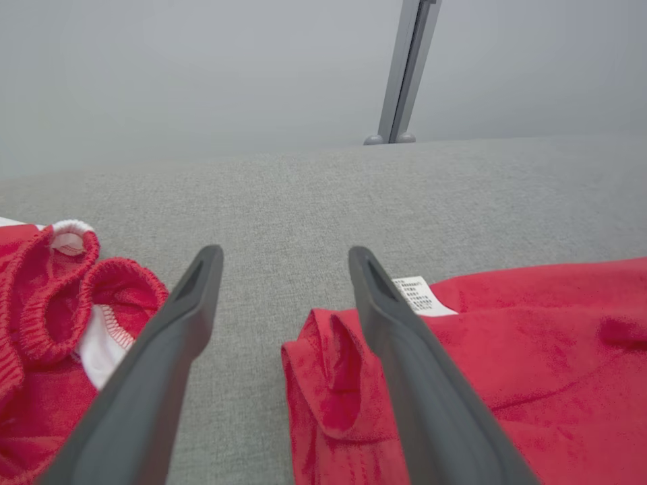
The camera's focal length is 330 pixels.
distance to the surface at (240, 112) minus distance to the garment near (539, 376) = 16.7in.
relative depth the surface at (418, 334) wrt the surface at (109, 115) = -18.4in.
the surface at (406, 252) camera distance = 9.1in.
